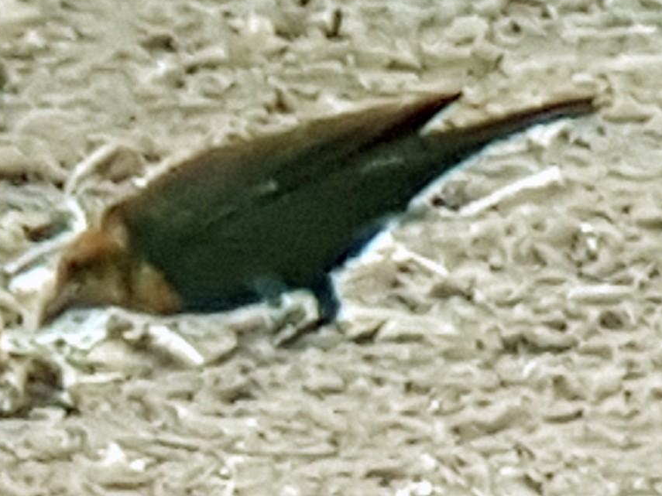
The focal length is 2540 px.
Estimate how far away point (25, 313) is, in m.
0.885
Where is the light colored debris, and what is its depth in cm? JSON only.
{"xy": [515, 191], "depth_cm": 93.0}
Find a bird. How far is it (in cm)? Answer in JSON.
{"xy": [276, 208], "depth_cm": 91.0}
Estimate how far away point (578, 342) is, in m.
0.901
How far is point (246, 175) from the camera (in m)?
0.918
